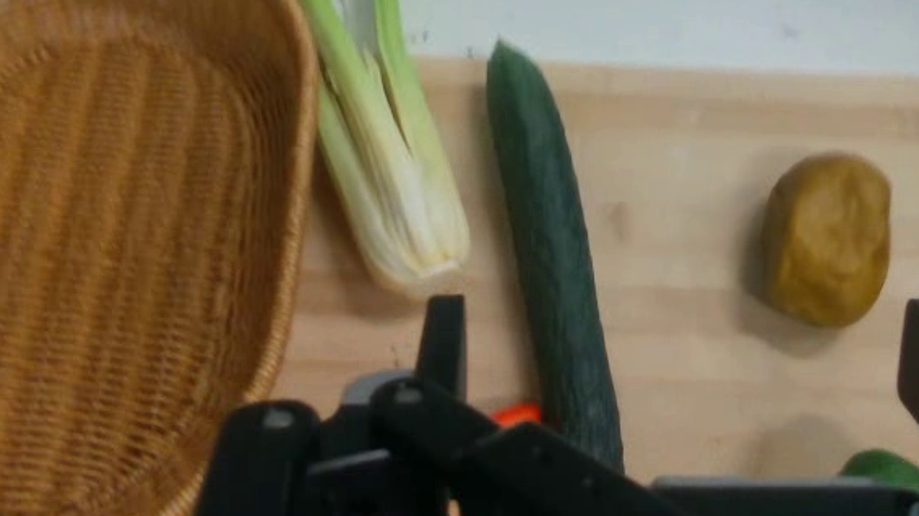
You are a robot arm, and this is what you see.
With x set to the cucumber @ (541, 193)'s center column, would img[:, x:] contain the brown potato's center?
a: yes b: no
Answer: a: yes
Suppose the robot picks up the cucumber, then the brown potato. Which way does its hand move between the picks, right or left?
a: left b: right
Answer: b: right
